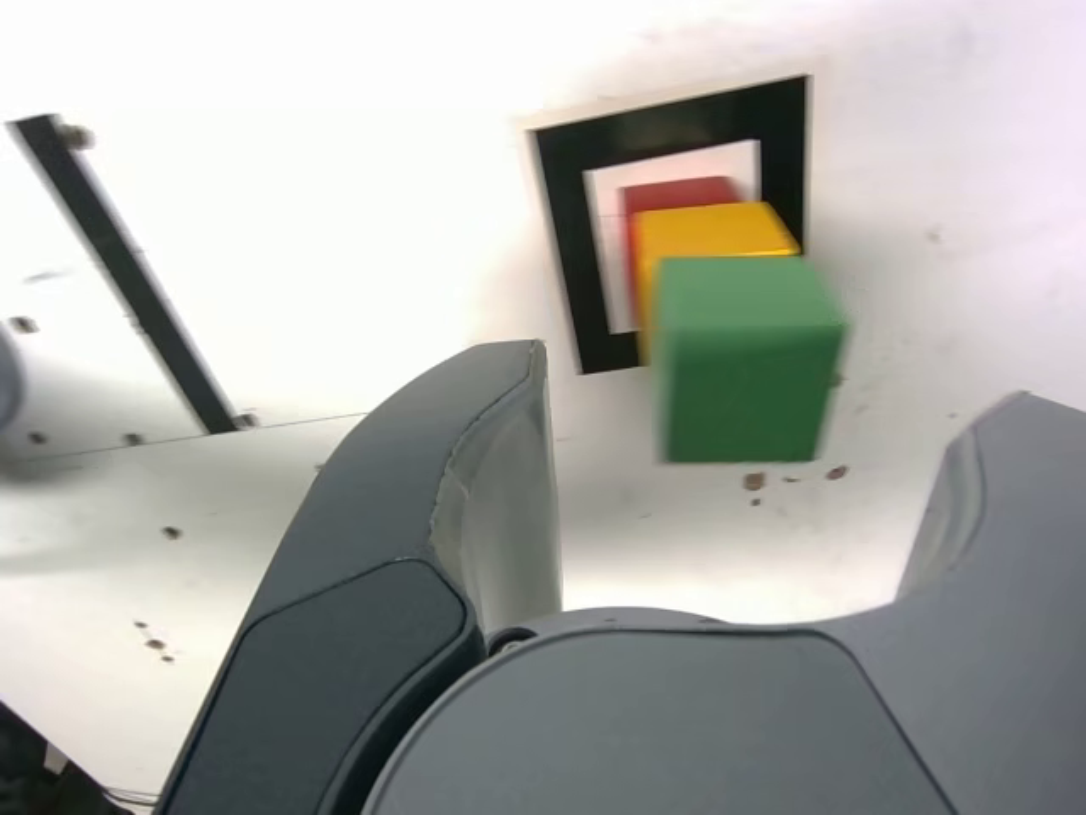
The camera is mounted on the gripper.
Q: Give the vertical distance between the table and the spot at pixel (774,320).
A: ~11.6 cm
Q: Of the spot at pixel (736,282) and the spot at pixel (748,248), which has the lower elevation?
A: the spot at pixel (748,248)
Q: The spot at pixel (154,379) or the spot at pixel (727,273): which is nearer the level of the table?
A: the spot at pixel (154,379)
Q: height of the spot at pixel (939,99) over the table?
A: ~0.0 cm
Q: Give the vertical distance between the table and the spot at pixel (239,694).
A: ~21.8 cm
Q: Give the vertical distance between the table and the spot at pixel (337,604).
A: ~20.8 cm
